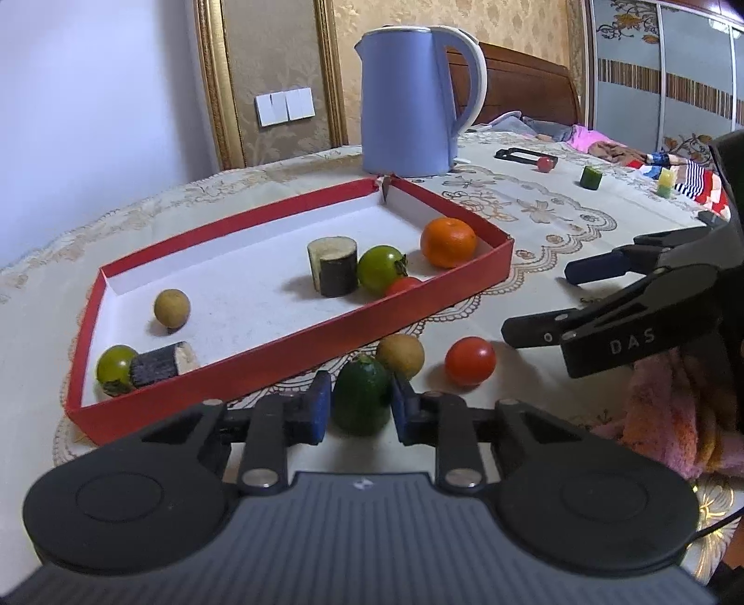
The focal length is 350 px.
> How broad is the red tomato seen at x=471, y=358? A rough figure will do.
27 mm
> Which sits further from the lens, the red tomato seen at x=471, y=358 or the blue kettle seen at x=412, y=127?
The blue kettle
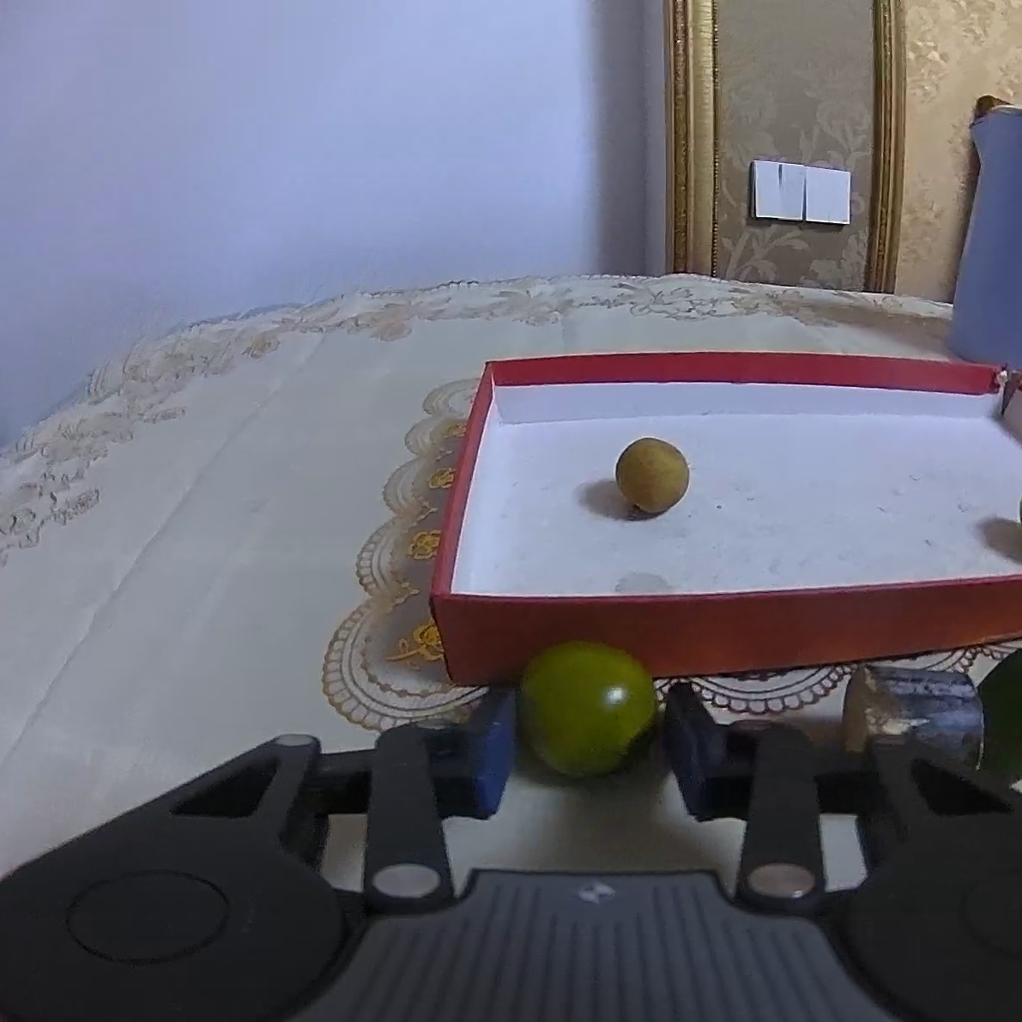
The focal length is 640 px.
> How broad is the tan round fruit seen at x=653, y=470? A rough figure will do.
28 mm
> Which sits further from the lens, the green tomato seen at x=586, y=698 or the red box seen at x=843, y=521?
The red box
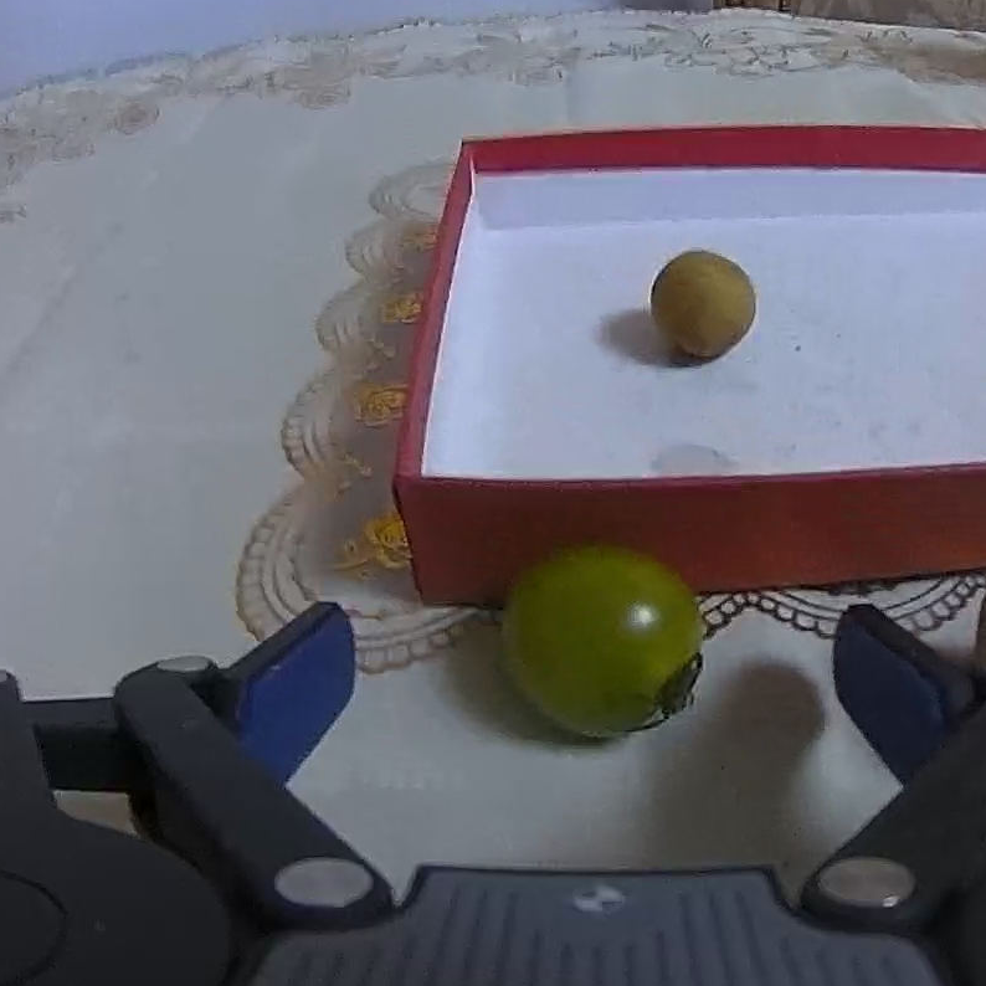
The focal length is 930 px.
> How broad is the green tomato seen at x=605, y=630? A rough figure will do.
33 mm
> Which sits further from the lens, the tan round fruit seen at x=701, y=299 or the green tomato seen at x=605, y=630?
The tan round fruit
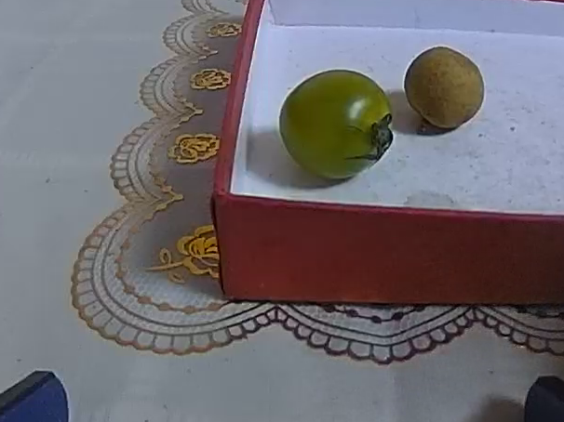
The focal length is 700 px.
> How broad is the yellow-green fruit seen at x=443, y=82? A rough figure will do.
28 mm
